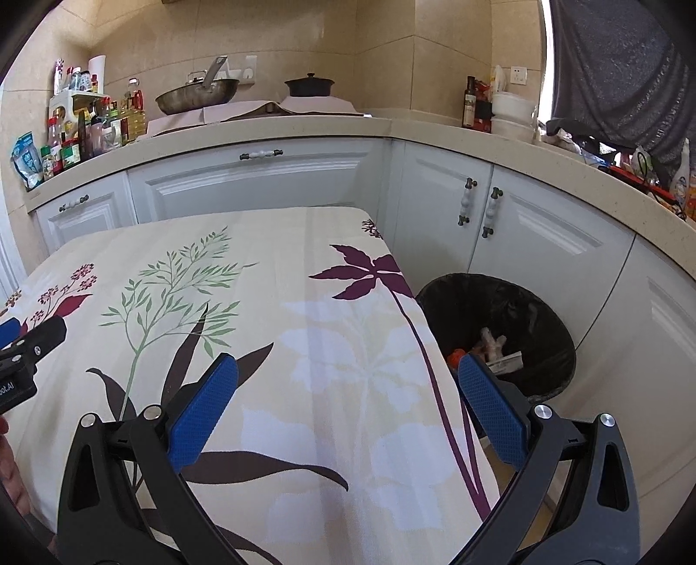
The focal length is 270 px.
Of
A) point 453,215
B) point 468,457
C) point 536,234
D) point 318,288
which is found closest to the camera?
point 468,457

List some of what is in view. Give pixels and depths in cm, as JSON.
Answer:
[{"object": "black pot", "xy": [310, 85], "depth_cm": 78.1}, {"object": "black-lined trash bin", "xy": [500, 304], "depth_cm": 43.7}]

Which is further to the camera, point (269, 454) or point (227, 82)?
point (227, 82)

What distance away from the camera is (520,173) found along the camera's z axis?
0.420 meters

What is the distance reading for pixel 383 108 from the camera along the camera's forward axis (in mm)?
928

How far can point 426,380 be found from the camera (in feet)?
0.601

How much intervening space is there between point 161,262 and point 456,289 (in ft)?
1.524

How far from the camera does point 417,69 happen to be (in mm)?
714

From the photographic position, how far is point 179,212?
24.47 inches

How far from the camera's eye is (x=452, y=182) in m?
0.604

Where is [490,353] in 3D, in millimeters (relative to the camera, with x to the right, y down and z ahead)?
(249, 131, 417)

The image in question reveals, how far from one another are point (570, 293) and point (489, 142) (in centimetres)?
33.8

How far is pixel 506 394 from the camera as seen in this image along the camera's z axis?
0.077 metres

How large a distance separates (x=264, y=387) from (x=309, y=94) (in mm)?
980

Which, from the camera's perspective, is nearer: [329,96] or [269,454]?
[269,454]

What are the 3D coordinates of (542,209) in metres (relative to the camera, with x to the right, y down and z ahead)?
(0.366, -0.134, 0.399)

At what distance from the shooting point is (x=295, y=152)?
0.675 meters

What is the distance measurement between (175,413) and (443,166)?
707mm
